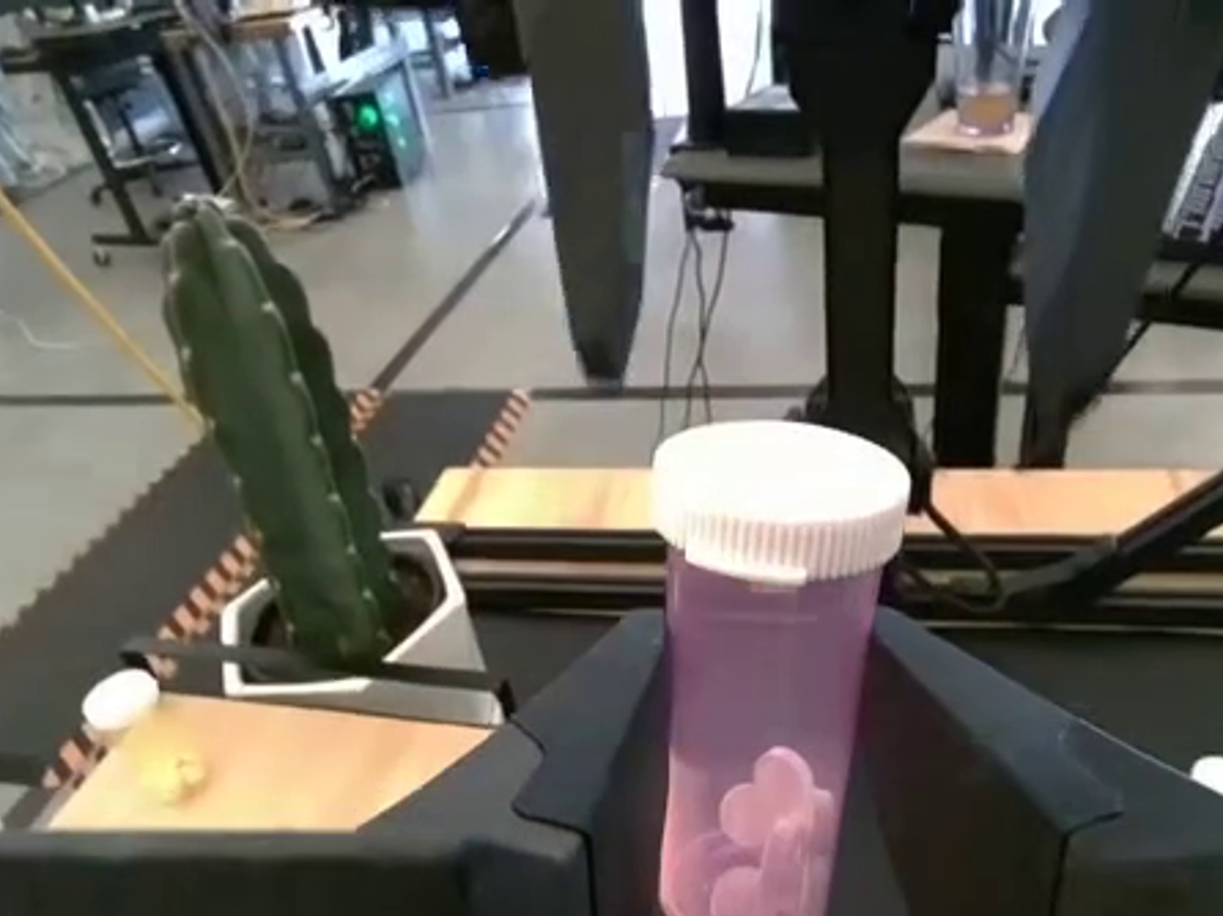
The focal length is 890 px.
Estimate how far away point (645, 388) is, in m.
2.70
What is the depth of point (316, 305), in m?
3.46
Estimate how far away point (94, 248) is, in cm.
420.1
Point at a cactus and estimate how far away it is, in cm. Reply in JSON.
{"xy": [253, 346], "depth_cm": 40.0}
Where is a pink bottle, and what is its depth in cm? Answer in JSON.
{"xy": [777, 492], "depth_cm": 8.9}
